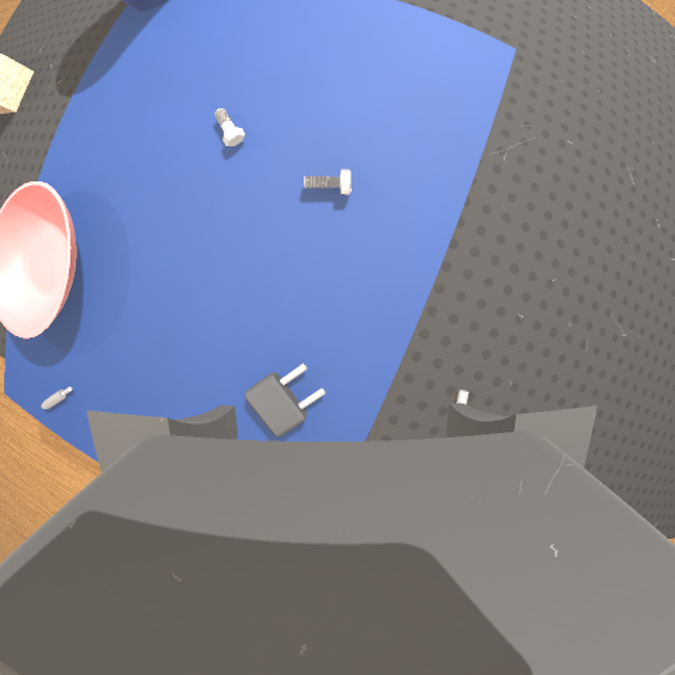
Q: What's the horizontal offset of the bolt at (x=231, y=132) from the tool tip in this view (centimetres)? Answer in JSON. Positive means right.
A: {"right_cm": -6.8}
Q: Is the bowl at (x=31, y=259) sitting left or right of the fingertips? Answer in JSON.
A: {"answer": "left"}
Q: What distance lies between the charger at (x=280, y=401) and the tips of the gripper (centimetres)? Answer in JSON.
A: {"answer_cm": 8.3}
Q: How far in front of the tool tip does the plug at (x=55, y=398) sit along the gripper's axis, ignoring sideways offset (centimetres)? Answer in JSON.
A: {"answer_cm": 8.5}
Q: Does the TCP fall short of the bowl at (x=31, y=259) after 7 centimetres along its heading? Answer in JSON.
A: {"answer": true}
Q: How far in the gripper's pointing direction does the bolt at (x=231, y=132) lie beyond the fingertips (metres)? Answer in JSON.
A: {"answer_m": 0.073}
